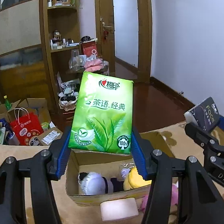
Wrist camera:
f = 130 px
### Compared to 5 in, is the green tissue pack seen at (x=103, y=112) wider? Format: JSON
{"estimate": false}

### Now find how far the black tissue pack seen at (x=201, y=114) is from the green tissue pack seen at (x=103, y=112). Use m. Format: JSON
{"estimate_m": 0.132}

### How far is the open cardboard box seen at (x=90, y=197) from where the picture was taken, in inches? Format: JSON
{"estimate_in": 7.0}

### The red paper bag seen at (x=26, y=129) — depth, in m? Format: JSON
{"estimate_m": 0.807}

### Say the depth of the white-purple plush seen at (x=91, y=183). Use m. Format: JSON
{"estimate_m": 0.238}

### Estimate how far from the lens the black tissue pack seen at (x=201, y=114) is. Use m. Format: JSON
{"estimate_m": 0.123}

